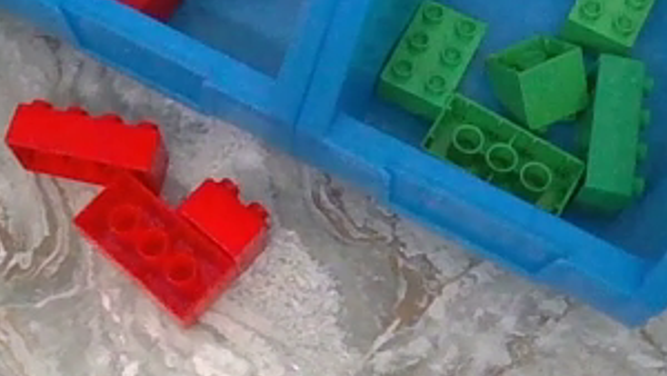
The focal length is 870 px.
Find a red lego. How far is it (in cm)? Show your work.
Position in the image: (76, 145)
Endpoints: (10, 131), (167, 162)
Size in the image = sqrt((167 - 10)^2 + (162 - 131)^2) = 160 px
Physical size: about 6.7 cm
Depth = focal length * physical size / size in the image = 870 * 6.7 / 160 = 36.4 cm
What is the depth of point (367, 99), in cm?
38.3
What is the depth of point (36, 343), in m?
0.364
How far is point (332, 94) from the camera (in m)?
0.323
